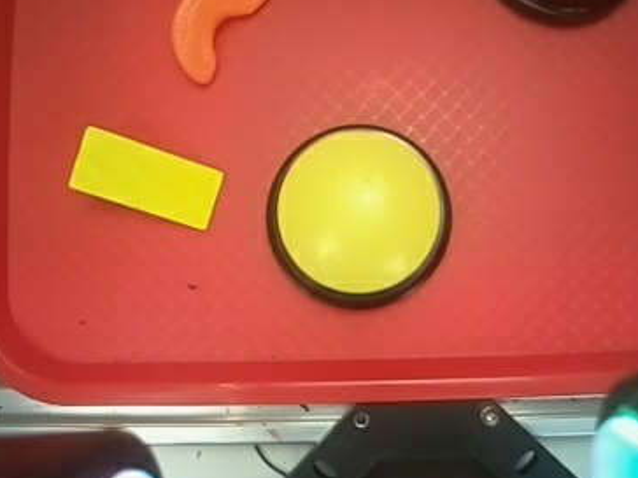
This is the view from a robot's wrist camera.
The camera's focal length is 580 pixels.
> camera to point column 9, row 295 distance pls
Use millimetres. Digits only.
295
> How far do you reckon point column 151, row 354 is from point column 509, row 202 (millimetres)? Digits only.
189
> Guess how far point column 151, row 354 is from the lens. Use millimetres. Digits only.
286
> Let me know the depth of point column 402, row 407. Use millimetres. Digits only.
261
